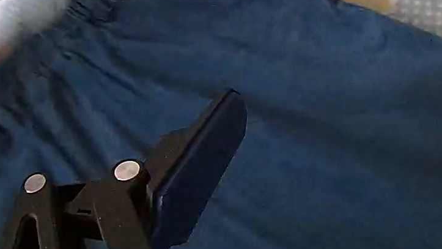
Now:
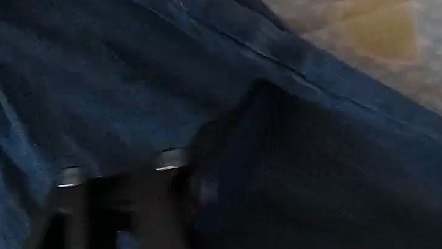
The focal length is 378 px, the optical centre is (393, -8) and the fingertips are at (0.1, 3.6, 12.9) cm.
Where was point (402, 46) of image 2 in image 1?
[383, 4]
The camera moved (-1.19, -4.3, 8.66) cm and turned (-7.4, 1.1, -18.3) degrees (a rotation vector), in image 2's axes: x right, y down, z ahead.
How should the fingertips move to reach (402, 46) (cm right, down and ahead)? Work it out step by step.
Same point in image 1: (383, 4)
Lens distortion: small
With the camera's turn undone = (383, 4) rotated by (7.4, -1.1, 18.3) degrees = (380, -49)
Disparity in y = -49 − 46 = -95 px
Pixels from centre = -49 − (-8) = -41 px
Depth = (focal length × move down − pixels from centre × move ahead) / disparity = (378 × (-4.3) − (-41) × 8.66) / (-95) = (-1625.4 − (-355.06)) / (-95) = -1270.34 / (-95) = 13.4 cm
Right of the camera = (x − centre x) × depth / focal length = (402 − 393) × 13.4 / 378 = 0.3 cm
Down from the camera = (y − centre y) × depth / focal length = (46 − (-8)) × 13.4 / 378 = 1.9 cm
Offset = (right, down, depth) − fingertips = (0.3, 1.9, 13.4) − (0.1, 3.6, 12.9) = (0.2, -1.7, 0.5) cm
Would closing now pinch that exact spot? maybe
